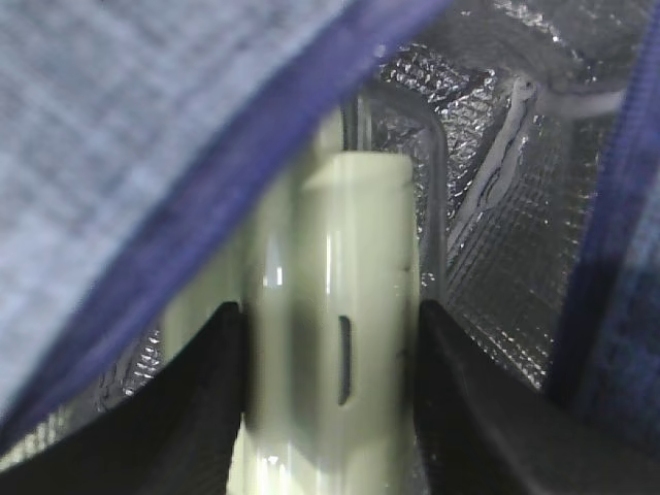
- Looking at this photo, what's the depth of the surface at x=425, y=367? Use meters.
- 0.100 m
- Need depth of the surface at x=124, y=435 from the camera. Use meters.
- 0.068 m
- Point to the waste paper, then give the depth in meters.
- no waste paper visible
- Please estimate how far the surface at x=355, y=422 lies from the pale green lunch box at x=335, y=340. Use meters.
- 0.015 m
